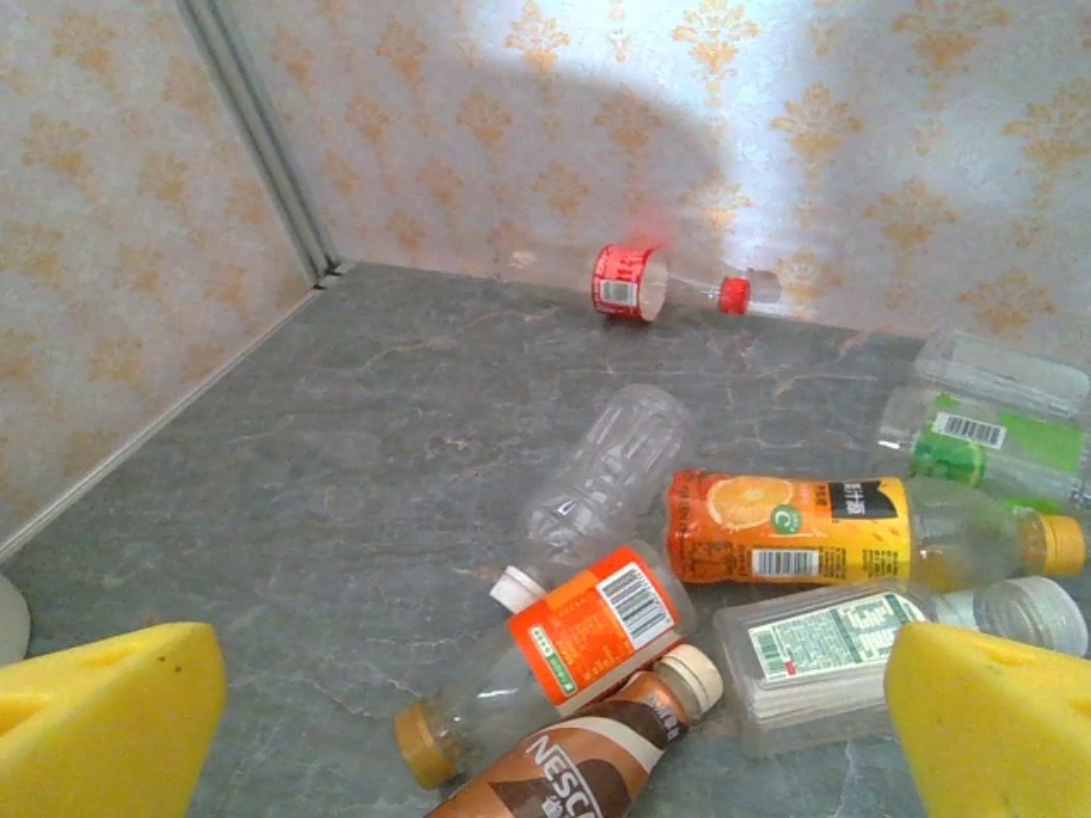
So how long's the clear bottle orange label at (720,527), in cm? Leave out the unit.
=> 12.0
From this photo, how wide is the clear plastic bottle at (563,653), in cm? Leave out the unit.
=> 5.1
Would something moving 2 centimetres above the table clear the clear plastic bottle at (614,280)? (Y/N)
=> N
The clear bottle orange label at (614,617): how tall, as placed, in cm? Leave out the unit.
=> 6.2
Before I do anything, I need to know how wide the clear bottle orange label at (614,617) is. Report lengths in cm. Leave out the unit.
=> 5.2
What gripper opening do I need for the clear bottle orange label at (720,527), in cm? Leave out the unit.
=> 5.4
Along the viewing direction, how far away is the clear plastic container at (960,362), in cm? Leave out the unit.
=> 40.9
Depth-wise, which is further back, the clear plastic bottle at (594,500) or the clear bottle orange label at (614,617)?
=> clear plastic bottle
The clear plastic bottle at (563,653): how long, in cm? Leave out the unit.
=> 15.5
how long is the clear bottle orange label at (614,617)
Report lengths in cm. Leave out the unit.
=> 7.4
